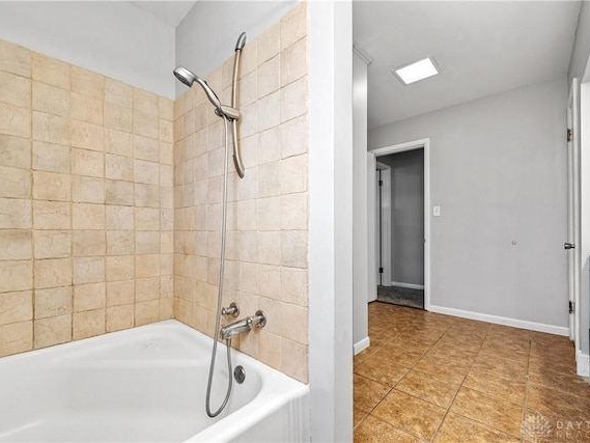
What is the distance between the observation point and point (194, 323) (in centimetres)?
168

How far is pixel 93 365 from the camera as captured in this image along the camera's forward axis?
143cm

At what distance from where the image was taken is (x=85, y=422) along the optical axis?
1350mm

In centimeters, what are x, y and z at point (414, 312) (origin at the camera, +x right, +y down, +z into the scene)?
(134, 102, 320)

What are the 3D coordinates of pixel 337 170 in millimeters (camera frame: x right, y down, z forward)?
(149, -177, 999)

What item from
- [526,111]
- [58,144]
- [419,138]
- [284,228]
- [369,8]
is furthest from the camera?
[419,138]

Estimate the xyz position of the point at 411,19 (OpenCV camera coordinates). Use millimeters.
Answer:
(779, -1353, 1907)

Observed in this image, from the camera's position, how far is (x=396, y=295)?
406cm

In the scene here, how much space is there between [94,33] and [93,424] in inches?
77.8

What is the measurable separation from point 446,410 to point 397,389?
27 cm

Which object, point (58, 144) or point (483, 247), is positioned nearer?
point (58, 144)

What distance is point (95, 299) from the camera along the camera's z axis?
1580 mm

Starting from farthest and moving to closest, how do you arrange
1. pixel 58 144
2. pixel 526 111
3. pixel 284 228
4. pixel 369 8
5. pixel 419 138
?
pixel 419 138 > pixel 526 111 > pixel 369 8 > pixel 58 144 > pixel 284 228

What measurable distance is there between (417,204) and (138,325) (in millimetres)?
4144

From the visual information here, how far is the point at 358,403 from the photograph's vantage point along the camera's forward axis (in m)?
1.58

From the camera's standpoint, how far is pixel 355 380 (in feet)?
5.96

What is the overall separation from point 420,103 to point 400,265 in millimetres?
2631

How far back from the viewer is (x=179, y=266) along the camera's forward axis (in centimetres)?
182

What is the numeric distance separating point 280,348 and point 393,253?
403 cm

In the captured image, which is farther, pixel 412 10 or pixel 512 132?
pixel 512 132

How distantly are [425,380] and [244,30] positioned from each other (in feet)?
7.21

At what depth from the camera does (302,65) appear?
1082 mm
